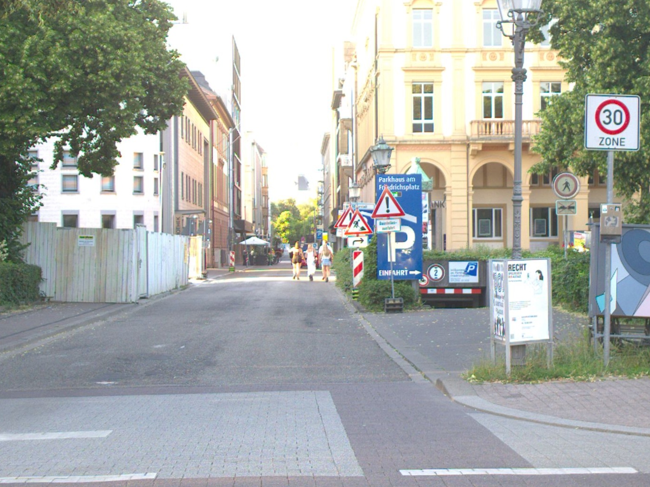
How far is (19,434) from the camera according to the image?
13.2 metres

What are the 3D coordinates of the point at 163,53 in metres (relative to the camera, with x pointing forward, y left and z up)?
(40.44, 4.04, 4.71)

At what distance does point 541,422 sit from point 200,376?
6.59 meters

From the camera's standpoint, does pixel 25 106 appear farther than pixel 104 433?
Yes

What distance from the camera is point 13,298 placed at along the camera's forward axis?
37.5 meters

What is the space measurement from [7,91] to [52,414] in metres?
27.4

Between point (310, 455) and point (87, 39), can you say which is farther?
point (87, 39)

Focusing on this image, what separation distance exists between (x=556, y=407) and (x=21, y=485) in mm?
6158

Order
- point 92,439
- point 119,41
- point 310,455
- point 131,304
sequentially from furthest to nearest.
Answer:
point 131,304, point 119,41, point 92,439, point 310,455

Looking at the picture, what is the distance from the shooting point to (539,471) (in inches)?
415

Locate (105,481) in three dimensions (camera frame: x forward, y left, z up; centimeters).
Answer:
(1017, 138, -148)

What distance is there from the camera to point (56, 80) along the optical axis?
38.0 m

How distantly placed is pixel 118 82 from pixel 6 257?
6912 millimetres

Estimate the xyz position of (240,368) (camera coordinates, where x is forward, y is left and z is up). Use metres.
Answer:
(20.81, 1.09, -1.59)

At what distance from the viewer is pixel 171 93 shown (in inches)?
1674

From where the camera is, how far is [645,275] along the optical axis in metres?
17.8

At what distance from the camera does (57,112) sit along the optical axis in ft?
126

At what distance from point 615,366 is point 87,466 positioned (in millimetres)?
7736

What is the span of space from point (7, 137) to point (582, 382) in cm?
2685

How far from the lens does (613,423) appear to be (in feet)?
44.3

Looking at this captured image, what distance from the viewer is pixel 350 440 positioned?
1225 cm

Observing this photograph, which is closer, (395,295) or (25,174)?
(395,295)

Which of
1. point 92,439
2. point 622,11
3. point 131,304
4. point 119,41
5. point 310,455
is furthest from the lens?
point 622,11
